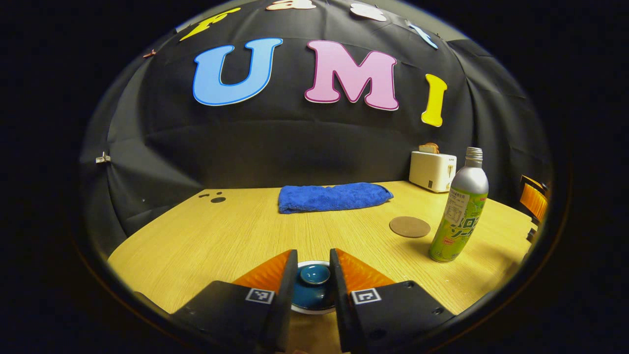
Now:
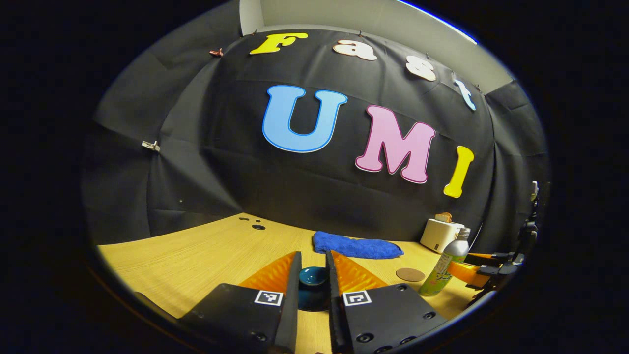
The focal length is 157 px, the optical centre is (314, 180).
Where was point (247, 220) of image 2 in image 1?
[207, 195]
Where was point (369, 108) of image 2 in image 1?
[311, 43]
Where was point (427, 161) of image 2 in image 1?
[394, 87]
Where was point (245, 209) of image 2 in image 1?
[205, 184]
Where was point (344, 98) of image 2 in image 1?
[279, 40]
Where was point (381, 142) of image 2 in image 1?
[331, 71]
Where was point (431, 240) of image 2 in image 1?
[421, 176]
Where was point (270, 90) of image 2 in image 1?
[197, 58]
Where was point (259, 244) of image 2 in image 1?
[213, 221]
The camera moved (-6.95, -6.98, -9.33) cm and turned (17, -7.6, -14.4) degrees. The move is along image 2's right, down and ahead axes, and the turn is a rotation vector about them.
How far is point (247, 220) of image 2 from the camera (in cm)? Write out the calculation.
In image 1: (207, 195)
Lens distortion: too large to triangulate
Estimated depth ≈ 60.0 cm
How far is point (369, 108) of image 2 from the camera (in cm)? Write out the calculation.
In image 1: (311, 43)
Lens distortion: too large to triangulate
Estimated depth ≈ 57.1 cm
